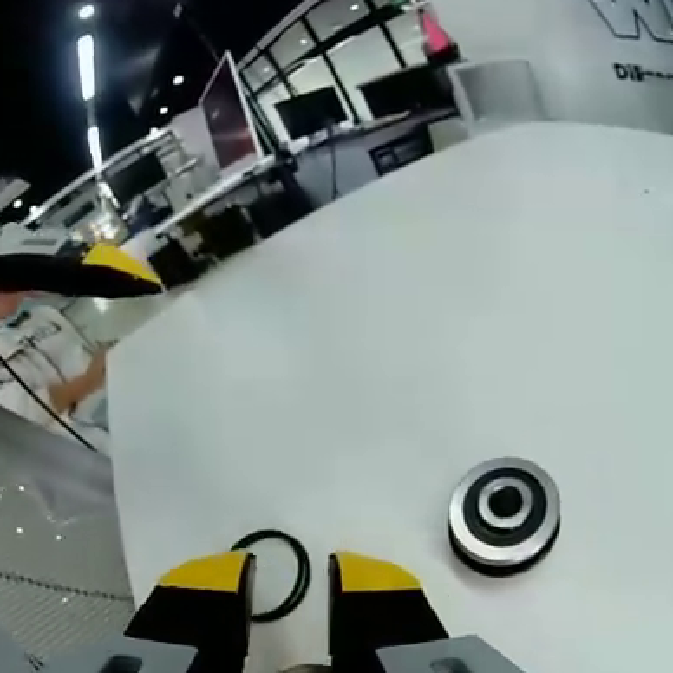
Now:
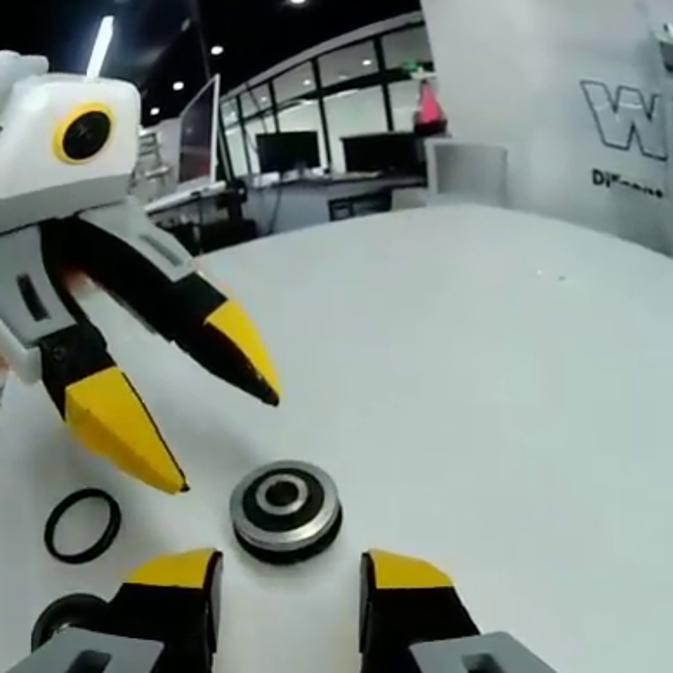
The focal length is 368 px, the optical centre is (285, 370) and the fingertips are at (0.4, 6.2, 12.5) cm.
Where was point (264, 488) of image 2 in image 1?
[486, 496]
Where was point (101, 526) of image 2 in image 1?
[292, 571]
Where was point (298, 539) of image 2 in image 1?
[524, 551]
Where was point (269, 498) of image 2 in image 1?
[493, 508]
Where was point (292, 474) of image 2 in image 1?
[511, 476]
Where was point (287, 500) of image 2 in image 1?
[513, 509]
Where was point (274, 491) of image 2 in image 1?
[498, 500]
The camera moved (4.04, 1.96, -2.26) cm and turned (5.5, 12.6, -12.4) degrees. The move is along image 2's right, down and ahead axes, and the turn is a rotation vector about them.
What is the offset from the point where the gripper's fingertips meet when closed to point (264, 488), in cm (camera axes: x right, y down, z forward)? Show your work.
Match in image 1: (486, 496)
Lens distortion: too large to triangulate
Estimated depth: about 13.6 cm
Right of the camera = (x - centre x) * depth / focal length = (264 - 285) * 13.6 / 368 = -0.8 cm
Down from the camera = (y - centre y) * depth / focal length = (488 - 370) * 13.6 / 368 = 4.4 cm
Offset = (right, down, depth) - fingertips = (-0.8, 4.4, 13.6) - (0.4, 6.2, 12.5) = (-1.2, -1.8, 1.1) cm
If I closed now, would that point be between the fingertips? maybe
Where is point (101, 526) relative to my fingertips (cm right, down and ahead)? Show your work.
Match in image 1: (292, 571)
Lens distortion: large, but it mostly cancels out here
Corrected for the turn = (292, 571) rotated by (-5.5, -12.6, 12.4) degrees = (156, 615)
Disparity in y = 615 - 526 = 89 px
Pixels from centre = 615 - 370 = 245 px
Depth = (focal length * move down - pixels from centre * move ahead) / disparity = (368 * 1.96 - 245 * (-2.26)) / 89 = (721.28 - (-553.7)) / 89 = 1274.98 / 89 = 14.3 cm
Right of the camera: about -8.4 cm
Down from the camera: about 7.2 cm
Offset = (right, down, depth) - fingertips = (-8.4, 7.2, 14.3) - (0.4, 6.2, 12.5) = (-8.8, 1.0, 1.8) cm
If I closed now, would that point be between the fingertips? no
